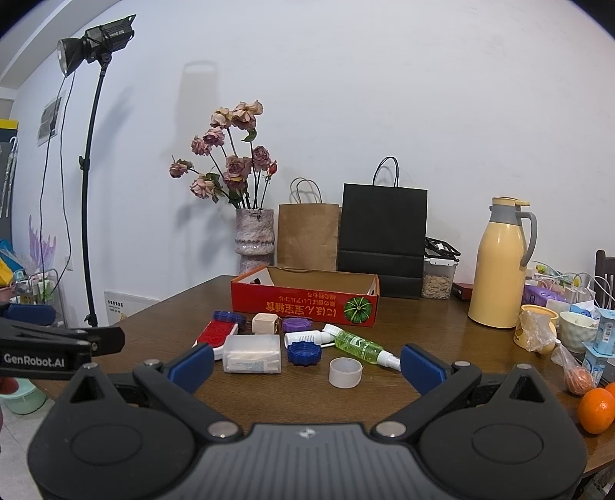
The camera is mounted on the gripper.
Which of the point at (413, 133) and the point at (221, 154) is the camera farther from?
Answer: point at (221, 154)
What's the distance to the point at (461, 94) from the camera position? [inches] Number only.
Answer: 29.5
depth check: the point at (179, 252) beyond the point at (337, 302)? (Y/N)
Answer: Y
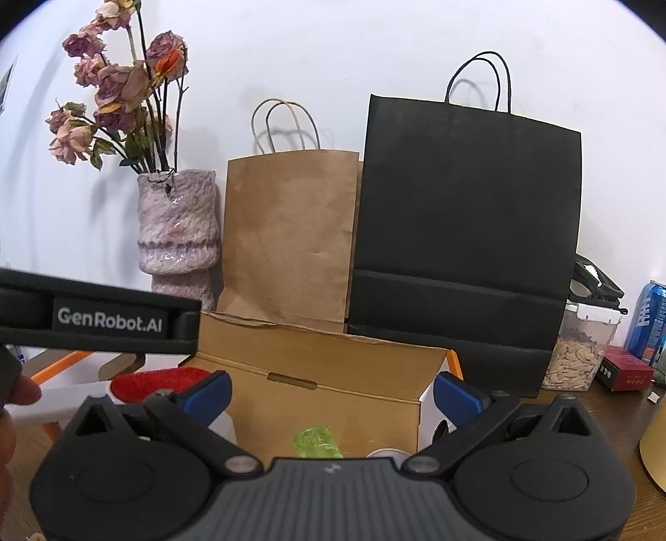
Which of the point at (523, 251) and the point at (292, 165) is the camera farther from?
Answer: point at (292, 165)
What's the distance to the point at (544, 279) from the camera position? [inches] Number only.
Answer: 11.1
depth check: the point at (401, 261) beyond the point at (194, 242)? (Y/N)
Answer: N
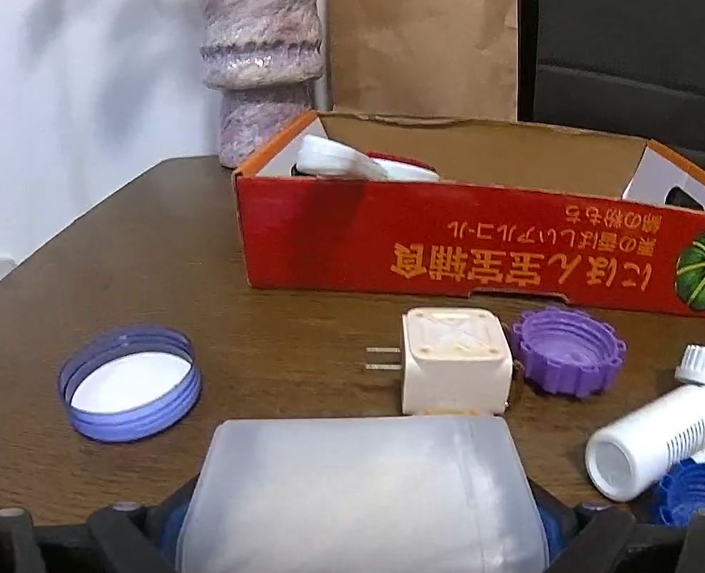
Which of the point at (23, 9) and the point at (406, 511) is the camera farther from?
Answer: point at (23, 9)
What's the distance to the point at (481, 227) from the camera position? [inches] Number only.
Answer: 11.1
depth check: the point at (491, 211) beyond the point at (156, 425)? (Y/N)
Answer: Y
